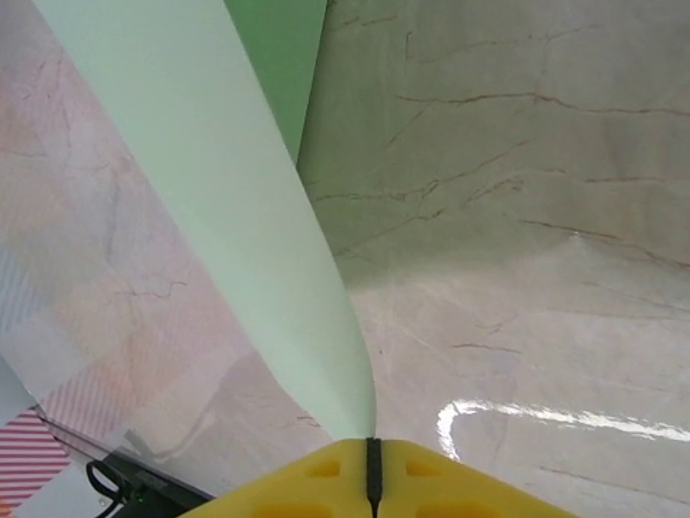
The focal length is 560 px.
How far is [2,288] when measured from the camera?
1.382 ft

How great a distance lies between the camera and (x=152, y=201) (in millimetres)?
194

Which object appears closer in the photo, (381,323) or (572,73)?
(572,73)

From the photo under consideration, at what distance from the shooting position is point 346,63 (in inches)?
4.36

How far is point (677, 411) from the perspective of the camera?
0.10m

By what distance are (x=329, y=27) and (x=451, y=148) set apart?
0.111 feet

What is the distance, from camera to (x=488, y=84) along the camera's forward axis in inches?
3.71

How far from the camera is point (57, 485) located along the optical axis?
662mm

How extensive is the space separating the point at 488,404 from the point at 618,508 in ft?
0.12

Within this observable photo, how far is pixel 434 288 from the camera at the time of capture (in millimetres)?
129

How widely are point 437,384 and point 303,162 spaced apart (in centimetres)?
6.8

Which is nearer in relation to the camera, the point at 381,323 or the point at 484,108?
the point at 484,108

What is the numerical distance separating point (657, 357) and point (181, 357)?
0.21 m

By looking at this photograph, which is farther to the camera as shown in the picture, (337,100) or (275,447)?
(275,447)

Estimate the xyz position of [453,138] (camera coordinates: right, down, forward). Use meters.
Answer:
(0.020, -0.023, 0.104)

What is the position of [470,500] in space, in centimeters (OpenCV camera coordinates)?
(1.6, 3.0, 6.9)

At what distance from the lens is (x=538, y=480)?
14.2cm
